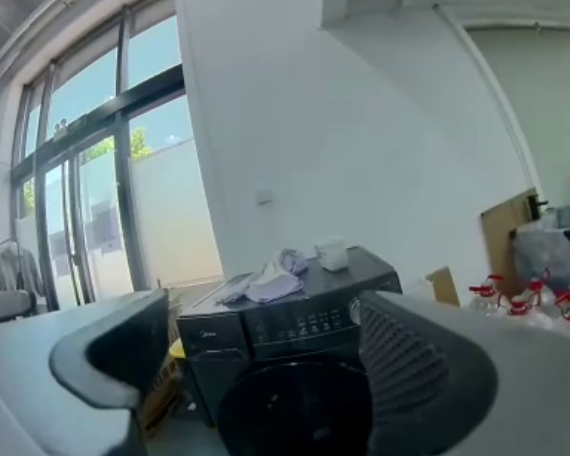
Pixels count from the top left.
From the camera's viewpoint, the closer of the detergent drawer at 213,331 and the surface at 316,12 is the detergent drawer at 213,331.
The camera sees the surface at 138,155 at a depth of 6.2 ft.
Of the surface at 279,229 and the surface at 86,20, the camera is farther from the surface at 86,20.
How much farther the surface at 416,60 is than the surface at 214,361 from the camera: 2.3 ft.
From the look of it, the surface at 116,284 is 6.5 ft from the camera.
